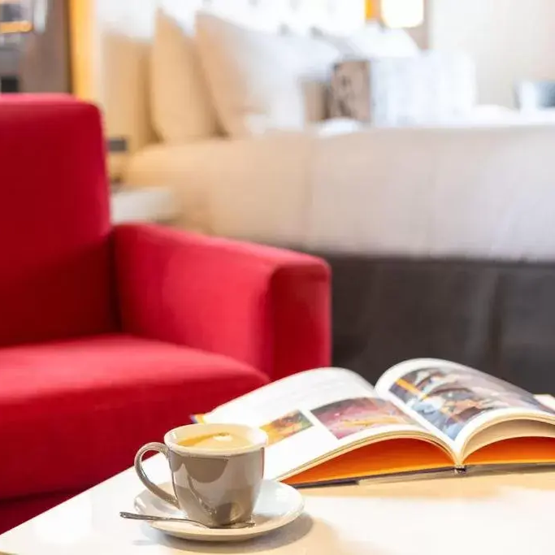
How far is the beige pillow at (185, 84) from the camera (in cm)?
403.0
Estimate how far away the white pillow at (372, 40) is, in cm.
492.0
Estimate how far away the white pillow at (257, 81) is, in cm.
389.0
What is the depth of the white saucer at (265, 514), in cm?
176.1
